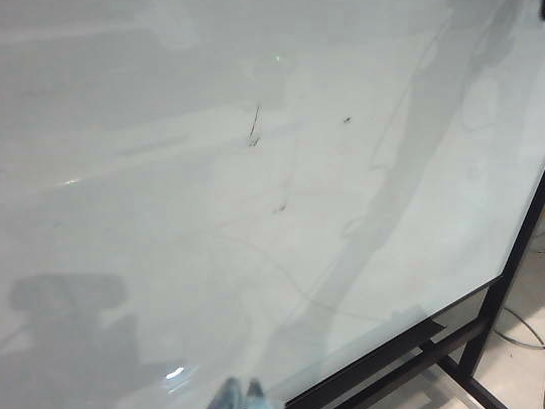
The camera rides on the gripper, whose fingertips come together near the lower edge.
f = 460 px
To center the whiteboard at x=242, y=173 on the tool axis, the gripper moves 3.9 centimeters left and 10.5 centimeters down.
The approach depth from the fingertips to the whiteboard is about 34.8 centimeters.
